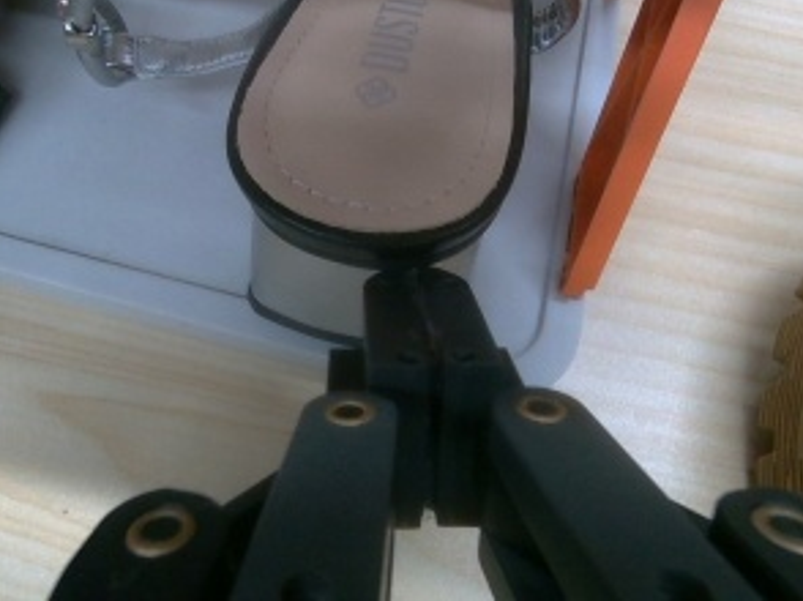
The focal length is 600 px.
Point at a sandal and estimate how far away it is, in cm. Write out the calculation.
Pixel: (381, 116)
Edges: (252, 63), (514, 167)
Size in pixels = sqrt((514 - 252)^2 + (167 - 63)^2) = 282 px
Real size ≈ 4.5 cm
Depth = focal length * real size / size in pixels = 600 * 4.5 / 282 = 9.6 cm
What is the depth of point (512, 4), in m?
0.108
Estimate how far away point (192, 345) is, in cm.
15.1
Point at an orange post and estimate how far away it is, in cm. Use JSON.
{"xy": [602, 206], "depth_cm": 12.9}
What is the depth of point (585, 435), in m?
0.066
